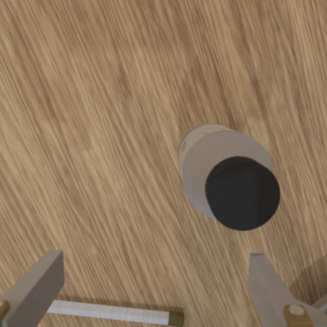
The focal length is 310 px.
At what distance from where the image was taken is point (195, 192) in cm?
15.2

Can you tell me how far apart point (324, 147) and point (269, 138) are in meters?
0.045

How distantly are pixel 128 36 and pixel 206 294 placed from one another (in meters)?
0.214

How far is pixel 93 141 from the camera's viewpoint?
237 mm

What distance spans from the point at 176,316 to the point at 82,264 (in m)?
0.088

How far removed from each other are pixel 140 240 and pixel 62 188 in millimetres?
74

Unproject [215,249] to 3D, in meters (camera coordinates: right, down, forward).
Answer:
(0.042, 0.071, 0.252)

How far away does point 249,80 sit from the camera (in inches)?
8.94

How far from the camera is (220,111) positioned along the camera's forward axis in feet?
0.760

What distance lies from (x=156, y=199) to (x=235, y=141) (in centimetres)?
11.2

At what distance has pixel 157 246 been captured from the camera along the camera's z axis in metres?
0.252

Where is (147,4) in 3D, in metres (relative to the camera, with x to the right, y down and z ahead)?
(-0.011, -0.112, 0.219)

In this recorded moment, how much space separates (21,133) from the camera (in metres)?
0.237

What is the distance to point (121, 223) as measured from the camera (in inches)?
9.81

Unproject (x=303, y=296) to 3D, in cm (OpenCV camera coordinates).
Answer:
(11.9, 11.4, 25.9)

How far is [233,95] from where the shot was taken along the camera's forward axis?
0.752 ft

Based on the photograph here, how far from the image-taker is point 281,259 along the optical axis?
0.253 meters
